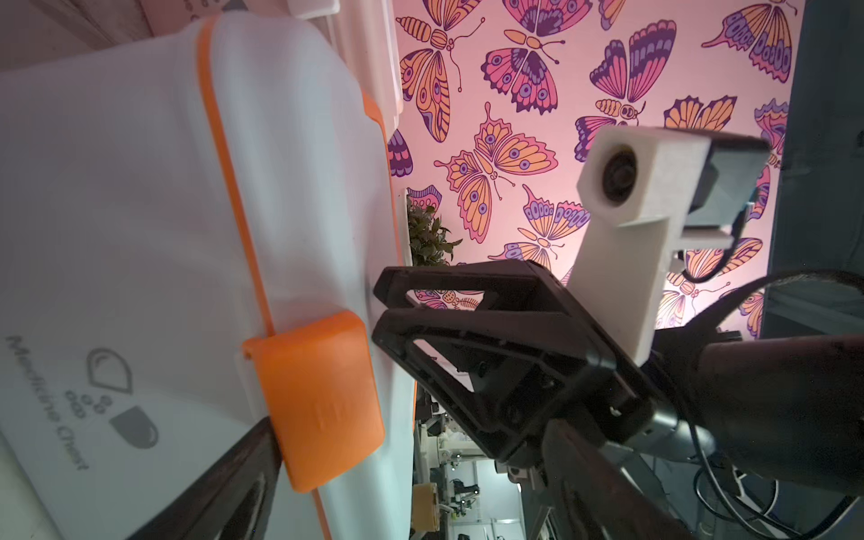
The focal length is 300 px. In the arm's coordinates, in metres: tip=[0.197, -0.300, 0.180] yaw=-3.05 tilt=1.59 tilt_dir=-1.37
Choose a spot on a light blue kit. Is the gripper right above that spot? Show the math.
Light blue kit: at (118, 210)
Where the gripper would land: (370, 442)
Error right in the picture ≈ -0.078 m
Error up in the picture ≈ 0.013 m
Picture right, in the arm's axes = (cos(yaw), sin(yaw)) = (cos(-3.05), sin(-3.05)) = (-0.996, -0.091)
Picture up, in the arm's axes = (-sin(yaw), cos(yaw)) = (0.091, -0.996)
Move = error right * picture right + error up * picture up = -0.078 * (-0.996, -0.091) + 0.013 * (0.091, -0.996) = (0.079, -0.006) m
Goal = tip + move = (0.197, -0.300) + (0.079, -0.006) = (0.276, -0.306) m
Length of the move = sqrt(0.079^2 + (-0.006)^2) = 0.079 m
Lined up (within 0.02 m)? 0.079 >= 0.02, so no
